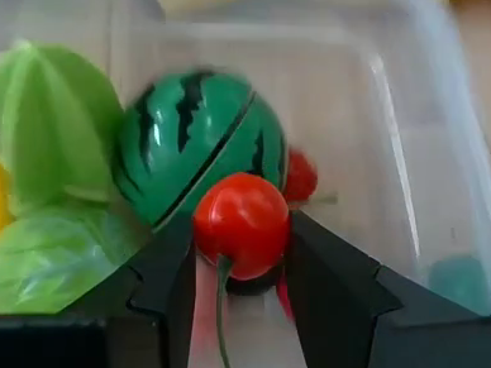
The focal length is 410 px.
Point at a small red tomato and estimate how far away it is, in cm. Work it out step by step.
Location: (241, 211)
Opposite edges: (213, 263), (274, 187)
Size in pixels = sqrt((274 - 213)^2 + (263 - 187)^2) = 97 px
Actual size: about 2.3 cm
Depth = focal length * actual size / size in pixels = 410 * 2.3 / 97 = 9.7 cm
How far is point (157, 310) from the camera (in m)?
0.059
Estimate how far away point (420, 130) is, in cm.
20.4
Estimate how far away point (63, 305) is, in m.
0.116
